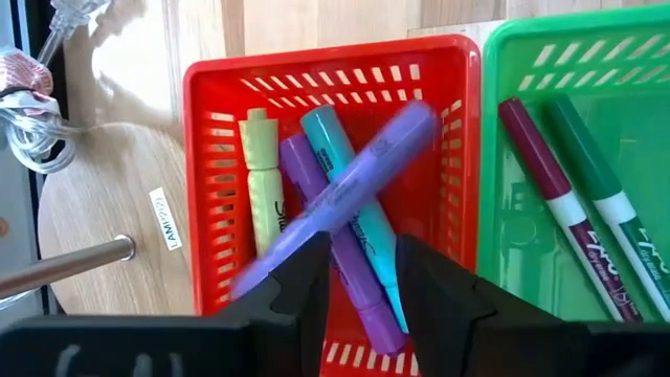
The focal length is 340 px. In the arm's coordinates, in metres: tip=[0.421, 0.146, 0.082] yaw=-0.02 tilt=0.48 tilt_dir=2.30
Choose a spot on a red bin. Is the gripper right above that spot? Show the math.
Red bin: pixel (204, 167)
Going straight down, the gripper lands at: (401, 228)
Gap right in the image ~ -0.078 m
Gap up in the image ~ 0.029 m
Image right, in the arm's axes = (cos(yaw), sin(yaw)) = (cos(-0.02), sin(-0.02)) = (1.000, -0.020)
Image up, in the arm's axes = (-sin(yaw), cos(yaw)) = (0.020, 1.000)
Move = gap right * image right + gap up * image up = -0.078 * (1.000, -0.020) + 0.029 * (0.020, 1.000) = (-0.077, 0.031) m
Target = tip + move = (0.421, 0.146) + (-0.077, 0.031) = (0.344, 0.177) m
Length of the move = sqrt((-0.077)**2 + 0.031**2) = 0.083 m
Lined up (within 0.02 m)? 0.083 >= 0.02, so no
